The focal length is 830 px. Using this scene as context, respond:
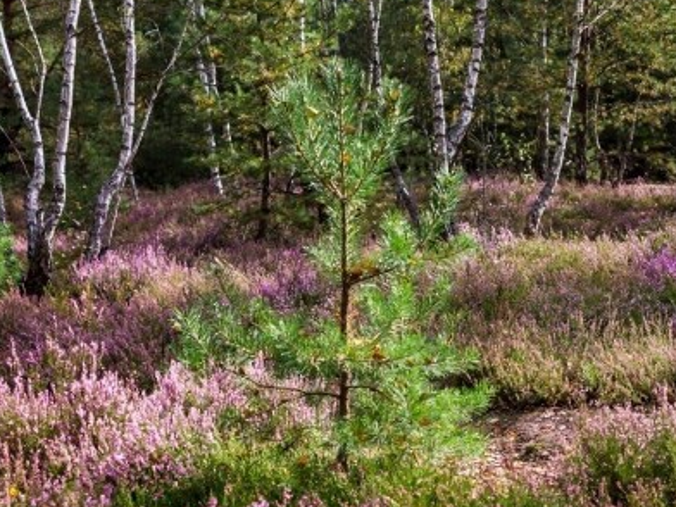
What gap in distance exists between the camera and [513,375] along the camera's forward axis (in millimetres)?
6270

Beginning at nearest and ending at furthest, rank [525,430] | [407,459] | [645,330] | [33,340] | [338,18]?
[407,459]
[525,430]
[645,330]
[33,340]
[338,18]

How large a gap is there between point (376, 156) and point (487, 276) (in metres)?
6.21

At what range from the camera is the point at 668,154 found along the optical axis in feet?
89.3

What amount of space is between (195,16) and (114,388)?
1553cm

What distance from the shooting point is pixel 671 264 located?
9704 mm

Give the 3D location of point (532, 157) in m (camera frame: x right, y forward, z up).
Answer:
(6.14, 25.80, 3.02)

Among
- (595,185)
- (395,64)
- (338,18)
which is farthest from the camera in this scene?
(395,64)

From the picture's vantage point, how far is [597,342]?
21.7ft

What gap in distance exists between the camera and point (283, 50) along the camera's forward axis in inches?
563

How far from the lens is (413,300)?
389 centimetres

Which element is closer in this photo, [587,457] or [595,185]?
[587,457]

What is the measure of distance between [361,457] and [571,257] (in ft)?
24.9

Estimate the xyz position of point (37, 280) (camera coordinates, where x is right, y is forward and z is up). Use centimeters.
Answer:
(-350, 1061, -36)

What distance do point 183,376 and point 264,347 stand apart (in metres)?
2.27

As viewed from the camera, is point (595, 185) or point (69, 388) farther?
point (595, 185)

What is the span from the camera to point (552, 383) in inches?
238

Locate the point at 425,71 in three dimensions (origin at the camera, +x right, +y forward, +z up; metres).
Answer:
(2.70, 25.36, 5.44)

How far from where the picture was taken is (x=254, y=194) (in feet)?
51.7

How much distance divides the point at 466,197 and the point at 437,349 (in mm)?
15683

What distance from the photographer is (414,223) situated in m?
14.2

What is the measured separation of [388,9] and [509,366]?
2347 centimetres

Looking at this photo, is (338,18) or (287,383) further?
(338,18)
